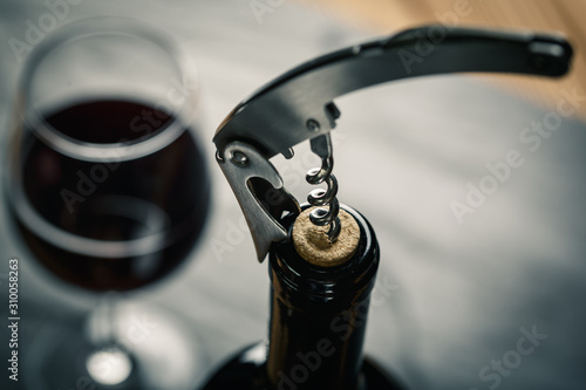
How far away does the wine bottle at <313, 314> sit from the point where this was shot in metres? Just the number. 0.320
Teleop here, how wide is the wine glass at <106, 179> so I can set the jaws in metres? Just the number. 0.082
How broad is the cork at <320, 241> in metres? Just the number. 0.018
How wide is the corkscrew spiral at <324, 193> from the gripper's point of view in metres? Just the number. 0.008
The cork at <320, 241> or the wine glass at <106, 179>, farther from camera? wine glass
